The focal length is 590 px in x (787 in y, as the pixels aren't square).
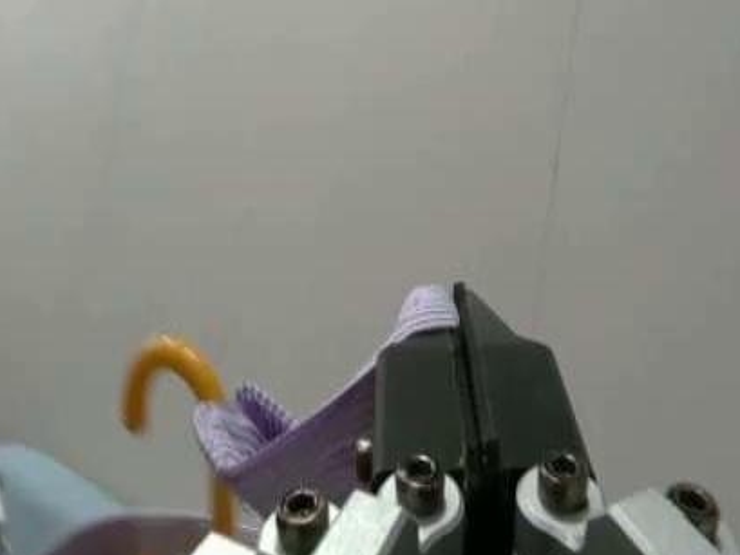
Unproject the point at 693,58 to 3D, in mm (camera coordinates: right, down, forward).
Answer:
(326, -165, 587)

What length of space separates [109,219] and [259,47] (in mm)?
401

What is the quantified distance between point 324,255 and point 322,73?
0.215m

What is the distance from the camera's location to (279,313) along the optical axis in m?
0.864

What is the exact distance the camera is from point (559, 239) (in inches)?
25.14

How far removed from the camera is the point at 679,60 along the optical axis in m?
0.594

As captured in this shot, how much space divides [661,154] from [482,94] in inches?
8.78

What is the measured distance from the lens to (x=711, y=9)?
0.584m

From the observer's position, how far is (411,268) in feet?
2.424

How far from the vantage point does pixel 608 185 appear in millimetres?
618

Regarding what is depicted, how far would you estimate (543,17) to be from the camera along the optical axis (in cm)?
69.9

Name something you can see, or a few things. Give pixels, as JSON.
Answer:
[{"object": "hanger hook", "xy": [165, 348]}]

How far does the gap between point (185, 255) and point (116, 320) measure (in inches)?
7.55

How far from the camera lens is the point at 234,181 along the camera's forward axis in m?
0.962

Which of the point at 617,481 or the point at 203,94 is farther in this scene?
the point at 203,94

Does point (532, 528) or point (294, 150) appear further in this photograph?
point (294, 150)

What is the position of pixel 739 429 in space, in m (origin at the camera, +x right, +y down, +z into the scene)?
(0.328, 0.101, 0.498)

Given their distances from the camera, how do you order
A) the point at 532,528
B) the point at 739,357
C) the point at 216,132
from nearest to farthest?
the point at 532,528, the point at 739,357, the point at 216,132
